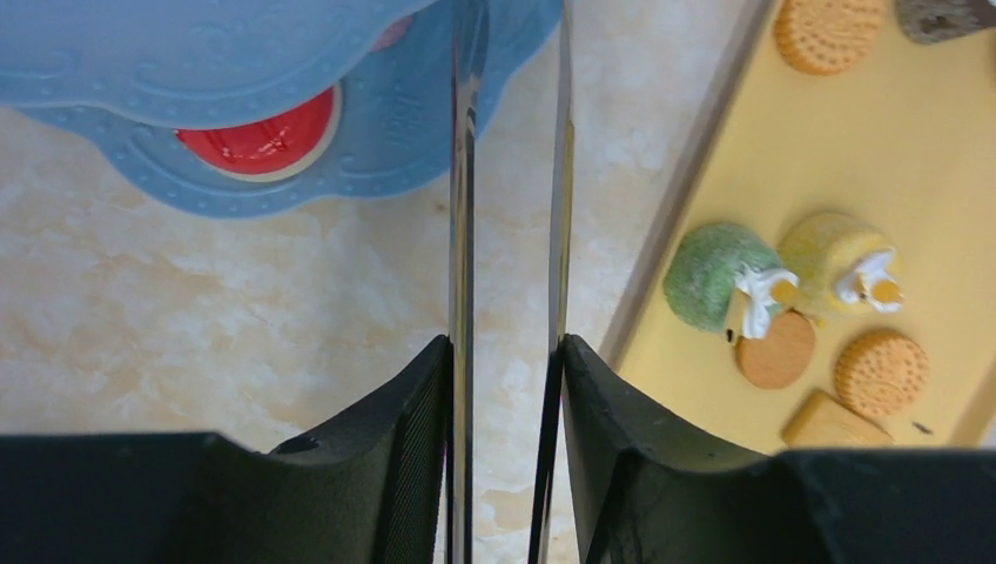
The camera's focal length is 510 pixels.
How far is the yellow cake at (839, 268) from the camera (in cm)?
25.0
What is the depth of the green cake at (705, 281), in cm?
24.1
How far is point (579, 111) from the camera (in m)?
0.239
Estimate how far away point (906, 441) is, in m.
0.293
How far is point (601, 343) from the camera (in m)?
0.266
